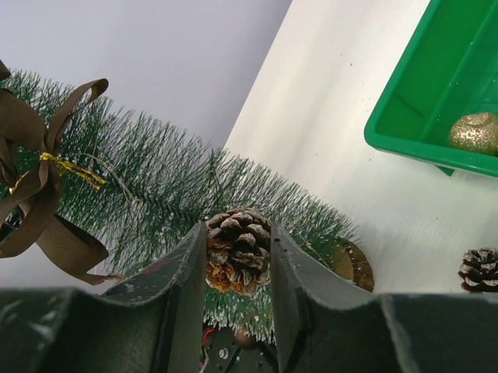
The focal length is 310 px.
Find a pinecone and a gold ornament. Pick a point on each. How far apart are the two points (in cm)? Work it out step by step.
Pinecone: at (237, 232), depth ~ 14.0 cm
Gold ornament: at (475, 132), depth ~ 22.5 cm
Gap in the image plane ~ 18.5 cm
Depth gap = 22.5 - 14.0 = 8.5 cm
Total distance = sqrt(gap in the image plane**2 + depth gap**2) = sqrt(18.5**2 + 8.5**2) = 20.4 cm
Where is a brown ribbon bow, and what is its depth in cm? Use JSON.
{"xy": [70, 246], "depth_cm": 16.4}
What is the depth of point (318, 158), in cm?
40.8
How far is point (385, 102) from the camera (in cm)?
26.9
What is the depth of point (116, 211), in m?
0.206
